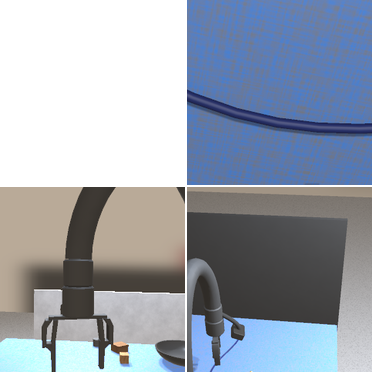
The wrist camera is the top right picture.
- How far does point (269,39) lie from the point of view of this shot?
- 0.164 metres
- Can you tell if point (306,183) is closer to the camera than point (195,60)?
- Nope
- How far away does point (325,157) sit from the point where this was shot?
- 0.195 metres
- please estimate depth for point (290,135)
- 0.188 metres
